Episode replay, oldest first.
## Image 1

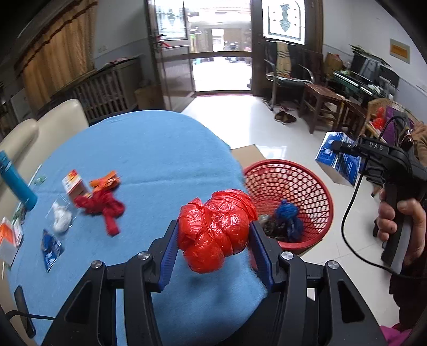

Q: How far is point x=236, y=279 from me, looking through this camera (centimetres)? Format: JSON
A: {"result_cm": 20}
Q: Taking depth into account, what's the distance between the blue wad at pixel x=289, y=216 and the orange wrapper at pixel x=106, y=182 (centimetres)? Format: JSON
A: {"result_cm": 43}
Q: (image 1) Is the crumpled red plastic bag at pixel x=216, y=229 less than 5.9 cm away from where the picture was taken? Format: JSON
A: {"result": false}
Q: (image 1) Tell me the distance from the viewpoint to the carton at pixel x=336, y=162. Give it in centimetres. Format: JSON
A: {"result_cm": 20}
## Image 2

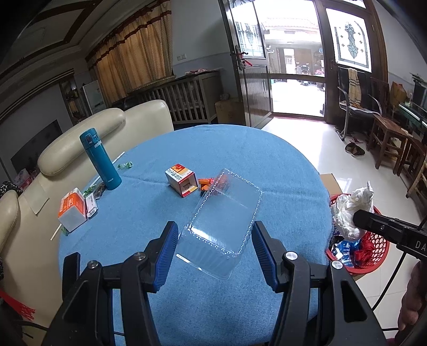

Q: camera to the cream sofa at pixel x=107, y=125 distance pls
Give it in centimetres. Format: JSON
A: {"result_cm": 65}
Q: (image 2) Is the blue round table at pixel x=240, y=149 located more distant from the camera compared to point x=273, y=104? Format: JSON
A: {"result": false}
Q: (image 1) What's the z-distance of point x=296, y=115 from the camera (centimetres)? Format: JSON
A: {"result_cm": 179}
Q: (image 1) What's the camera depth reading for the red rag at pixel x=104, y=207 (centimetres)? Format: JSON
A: {"result_cm": 25}
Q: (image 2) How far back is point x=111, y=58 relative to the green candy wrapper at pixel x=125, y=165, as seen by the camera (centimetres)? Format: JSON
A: {"result_cm": 183}
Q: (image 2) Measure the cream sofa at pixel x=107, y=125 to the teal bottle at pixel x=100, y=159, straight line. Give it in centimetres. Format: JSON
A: {"result_cm": 33}
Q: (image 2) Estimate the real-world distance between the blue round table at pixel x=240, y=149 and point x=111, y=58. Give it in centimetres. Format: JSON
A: {"result_cm": 418}
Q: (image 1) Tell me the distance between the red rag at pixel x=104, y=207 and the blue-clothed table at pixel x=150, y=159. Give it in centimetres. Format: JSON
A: {"result_cm": 16}
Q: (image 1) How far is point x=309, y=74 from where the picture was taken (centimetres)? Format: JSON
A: {"result_cm": 159}
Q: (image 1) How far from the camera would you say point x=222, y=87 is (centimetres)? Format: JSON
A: {"result_cm": 237}
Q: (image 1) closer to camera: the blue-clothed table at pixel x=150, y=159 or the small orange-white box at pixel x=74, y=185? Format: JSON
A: {"result": "small orange-white box"}
